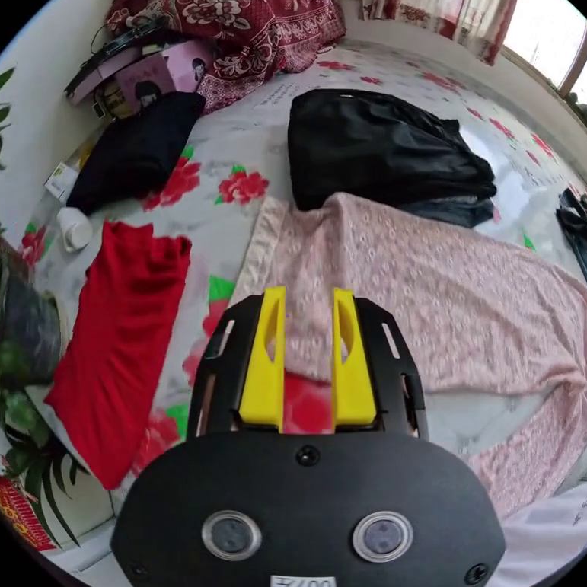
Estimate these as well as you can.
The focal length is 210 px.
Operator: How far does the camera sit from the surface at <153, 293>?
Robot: 24.1 centimetres.
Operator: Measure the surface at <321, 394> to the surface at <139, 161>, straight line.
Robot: 43.0 centimetres.
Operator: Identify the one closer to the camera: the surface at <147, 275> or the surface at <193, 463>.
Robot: The surface at <193, 463>.
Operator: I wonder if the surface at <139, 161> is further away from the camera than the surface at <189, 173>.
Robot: No.
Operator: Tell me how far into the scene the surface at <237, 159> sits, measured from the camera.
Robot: 34.0 centimetres.
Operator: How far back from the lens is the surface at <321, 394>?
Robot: 22.7 centimetres.
